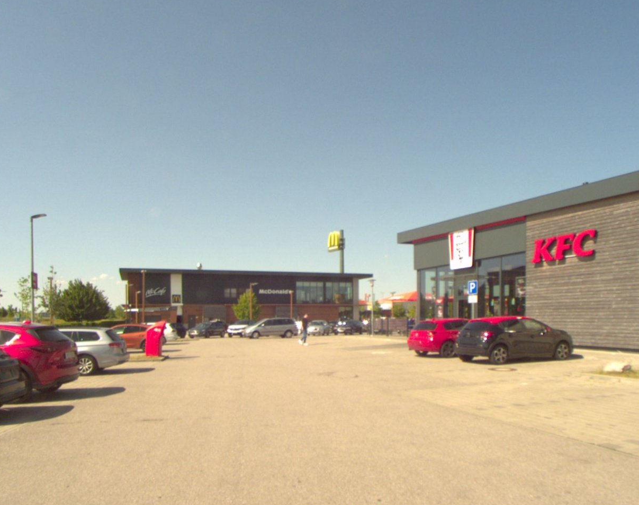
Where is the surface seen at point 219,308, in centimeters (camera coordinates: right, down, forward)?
(-1585, 895, 7420)

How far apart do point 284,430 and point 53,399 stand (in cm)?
636

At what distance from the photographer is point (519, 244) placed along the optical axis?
21.7 m

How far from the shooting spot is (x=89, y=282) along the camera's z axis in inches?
2146

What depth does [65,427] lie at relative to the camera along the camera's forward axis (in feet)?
23.8

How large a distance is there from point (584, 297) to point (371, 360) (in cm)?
832

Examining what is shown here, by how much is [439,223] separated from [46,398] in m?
21.2

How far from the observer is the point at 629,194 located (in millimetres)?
17128

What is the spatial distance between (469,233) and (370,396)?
54.4 ft

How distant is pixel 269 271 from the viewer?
7730 cm

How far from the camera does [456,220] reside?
2546 cm

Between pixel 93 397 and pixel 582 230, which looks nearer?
pixel 93 397

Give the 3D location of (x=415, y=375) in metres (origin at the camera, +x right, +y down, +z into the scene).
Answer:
(2.65, 3.47, 13.23)

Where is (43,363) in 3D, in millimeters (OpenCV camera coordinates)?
(-5497, 2201, 9122)

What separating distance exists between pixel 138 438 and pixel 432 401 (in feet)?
18.0

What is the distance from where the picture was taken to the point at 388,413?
811 centimetres

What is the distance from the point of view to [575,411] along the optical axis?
26.4 feet

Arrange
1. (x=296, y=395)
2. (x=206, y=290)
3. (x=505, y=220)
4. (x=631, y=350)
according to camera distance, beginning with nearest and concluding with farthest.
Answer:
(x=296, y=395), (x=631, y=350), (x=505, y=220), (x=206, y=290)

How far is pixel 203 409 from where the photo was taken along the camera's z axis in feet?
28.9

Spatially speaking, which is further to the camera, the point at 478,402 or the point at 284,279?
the point at 284,279

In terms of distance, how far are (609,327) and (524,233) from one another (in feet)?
18.6

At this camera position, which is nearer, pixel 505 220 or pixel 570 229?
pixel 570 229

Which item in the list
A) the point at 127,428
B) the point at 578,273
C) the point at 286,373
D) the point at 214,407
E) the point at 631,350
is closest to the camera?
the point at 127,428
